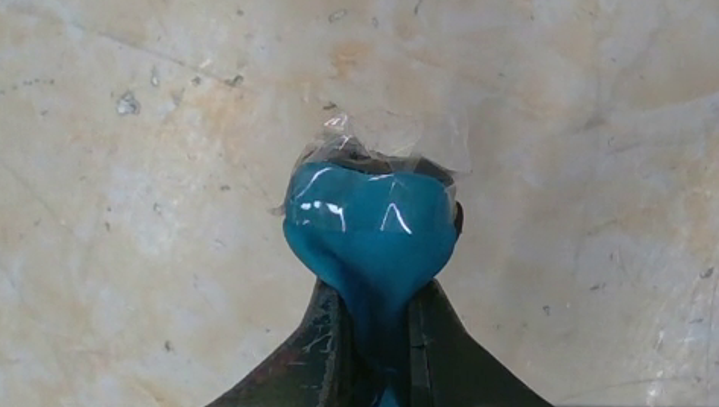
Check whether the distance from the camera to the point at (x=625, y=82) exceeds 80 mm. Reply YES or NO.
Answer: YES.
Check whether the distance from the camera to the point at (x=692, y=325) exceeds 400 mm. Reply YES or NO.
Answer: NO.
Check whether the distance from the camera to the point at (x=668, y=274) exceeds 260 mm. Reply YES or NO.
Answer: NO.
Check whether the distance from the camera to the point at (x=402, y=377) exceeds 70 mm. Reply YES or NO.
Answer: YES.
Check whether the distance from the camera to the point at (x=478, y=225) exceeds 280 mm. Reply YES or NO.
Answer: NO.
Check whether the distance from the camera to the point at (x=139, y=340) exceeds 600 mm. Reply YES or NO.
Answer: NO.
